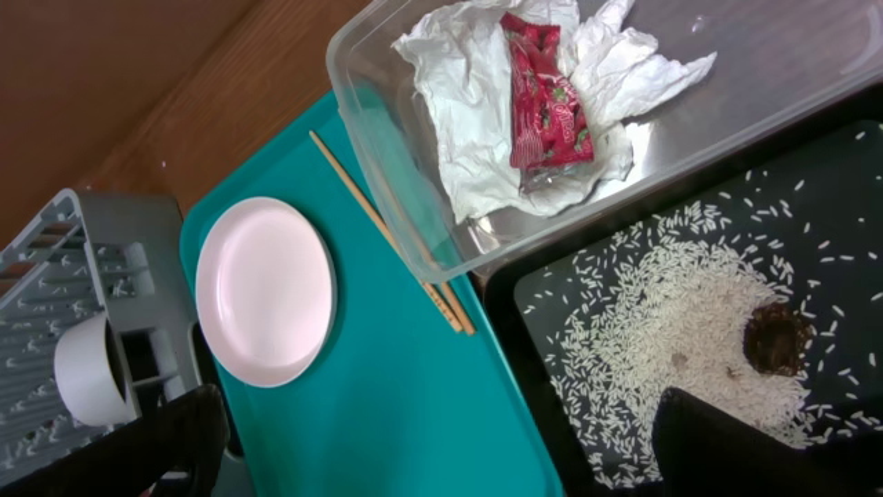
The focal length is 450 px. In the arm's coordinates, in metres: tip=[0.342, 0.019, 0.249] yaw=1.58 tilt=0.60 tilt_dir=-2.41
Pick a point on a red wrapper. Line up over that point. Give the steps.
Red wrapper: at (549, 130)
Where the gripper would land: (584, 298)
Error right in the picture ≈ -0.016 m
Error up in the picture ≈ 0.112 m
Picture right, in the arm's axes = (cos(yaw), sin(yaw)) = (cos(1.58), sin(1.58)) = (-0.009, 1.000)
Picture up, in the arm's axes = (-sin(yaw), cos(yaw)) = (-1.000, -0.009)
Move = error right × picture right + error up × picture up = -0.016 × (-0.009, 1.000) + 0.112 × (-1.000, -0.009) = (-0.112, -0.017) m
Target = tip + move = (0.342, 0.019) + (-0.112, -0.017) = (0.230, 0.002) m
Distance to move = √((-0.112)² + (-0.017)²) = 0.113 m
Lined up already (within 0.02 m)? 0.113 ≥ 0.02, so no
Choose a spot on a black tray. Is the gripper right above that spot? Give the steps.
Black tray: at (853, 116)
Where the gripper would land: (584, 298)
Error right in the picture ≈ 0.151 m
Error up in the picture ≈ 0.114 m
Picture right, in the arm's axes = (cos(yaw), sin(yaw)) = (cos(1.58), sin(1.58)) = (-0.009, 1.000)
Picture up, in the arm's axes = (-sin(yaw), cos(yaw)) = (-1.000, -0.009)
Move = error right × picture right + error up × picture up = 0.151 × (-0.009, 1.000) + 0.114 × (-1.000, -0.009) = (-0.115, 0.150) m
Target = tip + move = (0.342, 0.019) + (-0.115, 0.150) = (0.227, 0.169) m
Distance to move = √((-0.115)² + 0.150²) = 0.189 m
Lined up (within 0.02 m)? 0.189 ≥ 0.02, so no
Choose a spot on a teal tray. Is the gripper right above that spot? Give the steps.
Teal tray: at (400, 420)
Where the gripper would land: (584, 298)
Error right in the picture ≈ -0.153 m
Error up in the picture ≈ -0.114 m
Picture right, in the arm's axes = (cos(yaw), sin(yaw)) = (cos(1.58), sin(1.58)) = (-0.009, 1.000)
Picture up, in the arm's axes = (-sin(yaw), cos(yaw)) = (-1.000, -0.009)
Move = error right × picture right + error up × picture up = -0.153 × (-0.009, 1.000) + (-0.114) × (-1.000, -0.009) = (0.115, -0.152) m
Target = tip + move = (0.342, 0.019) + (0.115, -0.152) = (0.457, -0.133) m
Distance to move = √(0.115² + (-0.152)²) = 0.191 m
Lined up (within 0.02 m)? 0.191 ≥ 0.02, so no
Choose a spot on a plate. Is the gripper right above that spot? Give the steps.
Plate: at (265, 271)
Where the gripper would land: (584, 298)
Error right in the picture ≈ -0.316 m
Error up in the picture ≈ 0.013 m
Picture right, in the arm's axes = (cos(yaw), sin(yaw)) = (cos(1.58), sin(1.58)) = (-0.009, 1.000)
Picture up, in the arm's axes = (-sin(yaw), cos(yaw)) = (-1.000, -0.009)
Move = error right × picture right + error up × picture up = -0.316 × (-0.009, 1.000) + 0.013 × (-1.000, -0.009) = (-0.010, -0.316) m
Target = tip + move = (0.342, 0.019) + (-0.010, -0.316) = (0.332, -0.297) m
Distance to move = √((-0.010)² + (-0.316)²) = 0.316 m
Lined up (within 0.02 m)? 0.316 ≥ 0.02, so no
